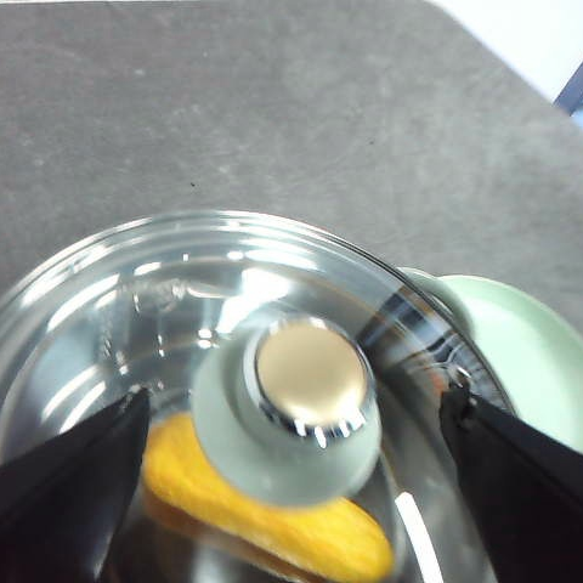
sideways move needed to align with the yellow corn near (265, 516)?
1.5 centimetres to the left

Quick one: depth of the yellow corn near (265, 516)?
Around 26.2 centimetres

